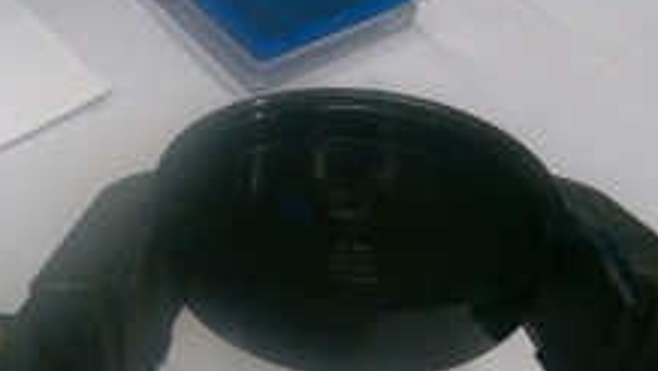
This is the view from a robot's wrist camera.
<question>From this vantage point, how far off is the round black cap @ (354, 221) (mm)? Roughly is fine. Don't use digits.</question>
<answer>ninety-one millimetres</answer>
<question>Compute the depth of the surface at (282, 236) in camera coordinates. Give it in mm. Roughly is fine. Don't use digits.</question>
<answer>eighty-nine millimetres</answer>
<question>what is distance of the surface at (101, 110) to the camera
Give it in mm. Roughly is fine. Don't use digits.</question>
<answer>two hundred eleven millimetres</answer>
